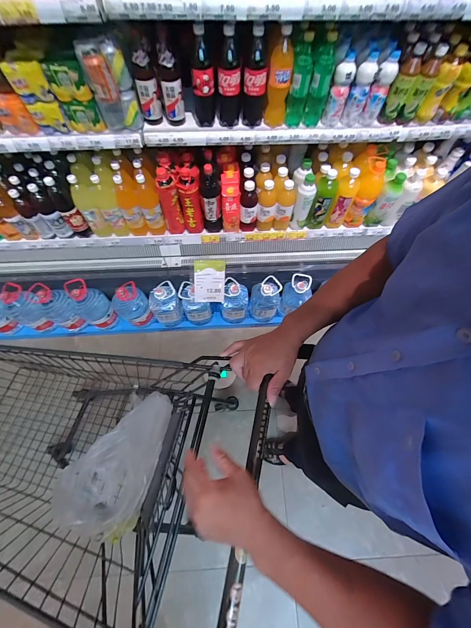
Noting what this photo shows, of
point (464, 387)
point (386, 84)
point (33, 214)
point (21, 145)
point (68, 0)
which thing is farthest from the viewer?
point (33, 214)

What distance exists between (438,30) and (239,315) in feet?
3.782

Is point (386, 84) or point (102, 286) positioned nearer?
point (386, 84)

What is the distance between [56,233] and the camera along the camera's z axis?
3.859 feet

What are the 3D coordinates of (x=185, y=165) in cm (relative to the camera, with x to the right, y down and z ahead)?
(-19.6, -58.4, 102.6)

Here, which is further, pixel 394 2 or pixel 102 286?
pixel 102 286

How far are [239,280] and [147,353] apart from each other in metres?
0.627

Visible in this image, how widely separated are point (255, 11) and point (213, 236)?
71.0cm

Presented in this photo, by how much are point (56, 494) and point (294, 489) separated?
35.30 inches

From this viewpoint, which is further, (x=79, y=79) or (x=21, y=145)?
(x=21, y=145)

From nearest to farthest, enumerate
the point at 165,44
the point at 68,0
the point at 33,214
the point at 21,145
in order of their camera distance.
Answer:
the point at 68,0 → the point at 165,44 → the point at 21,145 → the point at 33,214

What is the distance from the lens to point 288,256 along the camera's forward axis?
1257 millimetres

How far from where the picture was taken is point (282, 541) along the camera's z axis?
0.318 meters

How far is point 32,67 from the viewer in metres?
0.742

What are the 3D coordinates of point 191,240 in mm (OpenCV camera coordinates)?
(-208, -347, 1226)

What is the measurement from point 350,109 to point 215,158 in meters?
0.521

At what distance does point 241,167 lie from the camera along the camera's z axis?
1.125 metres

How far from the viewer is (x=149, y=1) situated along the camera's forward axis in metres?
0.605

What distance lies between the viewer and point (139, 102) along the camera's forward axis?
0.868 m

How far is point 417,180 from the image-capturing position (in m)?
1.037

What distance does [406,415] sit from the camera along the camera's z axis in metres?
0.234

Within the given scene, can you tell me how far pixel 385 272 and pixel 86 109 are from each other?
3.380ft

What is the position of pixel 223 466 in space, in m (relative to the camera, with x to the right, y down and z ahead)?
(-0.017, 0.221, 0.377)
